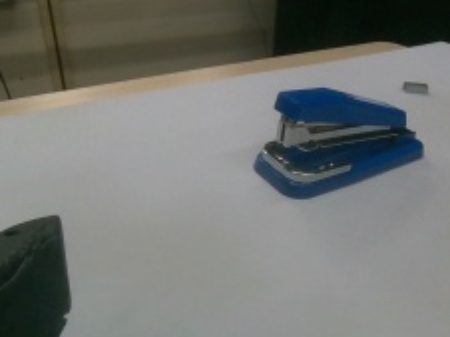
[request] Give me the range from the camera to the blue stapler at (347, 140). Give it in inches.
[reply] 12.1 in
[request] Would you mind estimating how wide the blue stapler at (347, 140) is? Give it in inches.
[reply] 2.7 in
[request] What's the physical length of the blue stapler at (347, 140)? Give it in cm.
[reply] 11.0 cm
